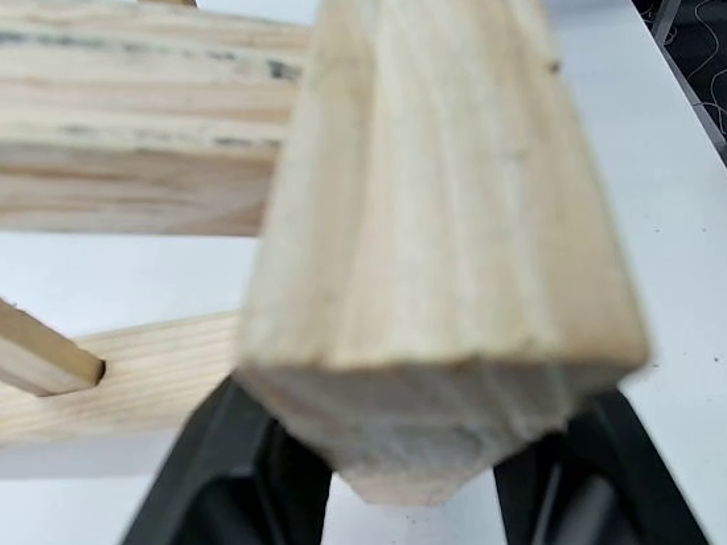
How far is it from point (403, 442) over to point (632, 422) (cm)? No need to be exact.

4 centimeters

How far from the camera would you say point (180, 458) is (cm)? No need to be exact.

6 centimeters

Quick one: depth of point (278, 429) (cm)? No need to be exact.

6 centimeters

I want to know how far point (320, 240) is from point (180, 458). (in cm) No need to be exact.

4 centimeters

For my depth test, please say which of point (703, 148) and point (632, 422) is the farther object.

point (703, 148)

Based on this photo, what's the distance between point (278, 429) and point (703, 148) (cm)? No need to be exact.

27 centimeters

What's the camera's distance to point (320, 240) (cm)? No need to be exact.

4 centimeters

